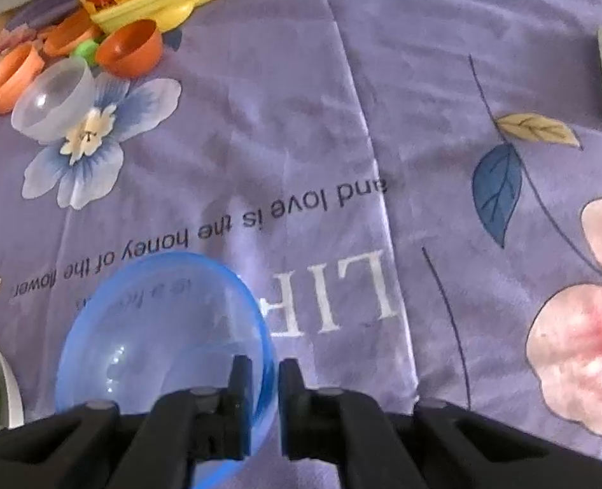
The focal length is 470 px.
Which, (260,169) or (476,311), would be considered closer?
(476,311)

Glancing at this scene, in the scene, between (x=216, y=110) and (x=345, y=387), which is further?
(x=216, y=110)

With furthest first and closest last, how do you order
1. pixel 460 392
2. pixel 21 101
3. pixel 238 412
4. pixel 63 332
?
pixel 21 101
pixel 63 332
pixel 460 392
pixel 238 412

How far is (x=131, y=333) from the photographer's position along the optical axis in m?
0.17

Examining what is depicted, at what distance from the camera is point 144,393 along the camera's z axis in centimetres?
16.6

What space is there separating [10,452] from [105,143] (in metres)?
0.34

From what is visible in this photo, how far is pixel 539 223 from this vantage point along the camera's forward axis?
22.3 centimetres

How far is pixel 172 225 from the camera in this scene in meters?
0.29

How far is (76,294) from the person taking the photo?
11.41 inches

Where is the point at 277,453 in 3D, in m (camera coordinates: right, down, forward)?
(-0.010, 0.095, 0.201)

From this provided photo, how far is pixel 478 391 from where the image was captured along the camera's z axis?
0.20m

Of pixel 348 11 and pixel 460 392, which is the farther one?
pixel 348 11

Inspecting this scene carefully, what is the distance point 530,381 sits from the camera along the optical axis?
0.621 ft

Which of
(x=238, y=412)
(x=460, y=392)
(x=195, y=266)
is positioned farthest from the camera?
(x=460, y=392)

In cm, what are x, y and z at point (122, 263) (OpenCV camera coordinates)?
(-11.5, 1.2, 29.0)

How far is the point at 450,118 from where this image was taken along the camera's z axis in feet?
0.90

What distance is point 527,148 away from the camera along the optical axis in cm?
24.2

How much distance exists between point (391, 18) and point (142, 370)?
0.31 m

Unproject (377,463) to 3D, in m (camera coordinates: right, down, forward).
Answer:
(0.012, 0.034, 0.067)

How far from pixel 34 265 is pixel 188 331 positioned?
0.721ft

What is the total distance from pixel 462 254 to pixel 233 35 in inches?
11.06

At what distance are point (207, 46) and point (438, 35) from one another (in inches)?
7.85

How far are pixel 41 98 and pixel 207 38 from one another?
17.2 cm
